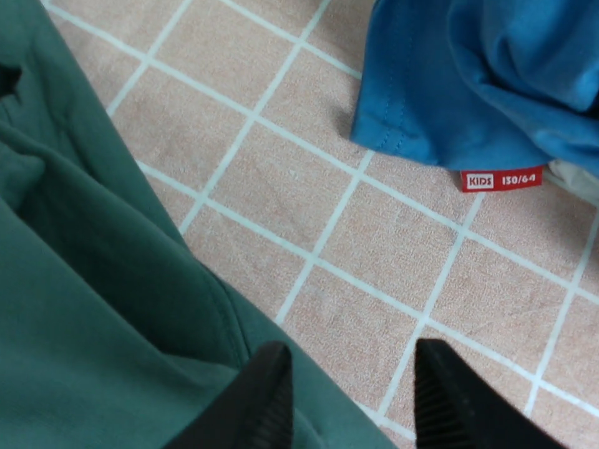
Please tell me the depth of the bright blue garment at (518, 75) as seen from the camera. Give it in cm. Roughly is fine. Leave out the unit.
16
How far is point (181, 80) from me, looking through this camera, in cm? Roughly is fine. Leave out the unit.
23
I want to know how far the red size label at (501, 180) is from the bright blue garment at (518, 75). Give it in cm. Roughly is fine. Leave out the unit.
6
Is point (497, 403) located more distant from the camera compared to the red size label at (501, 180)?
No.
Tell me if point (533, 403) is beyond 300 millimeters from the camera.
No.
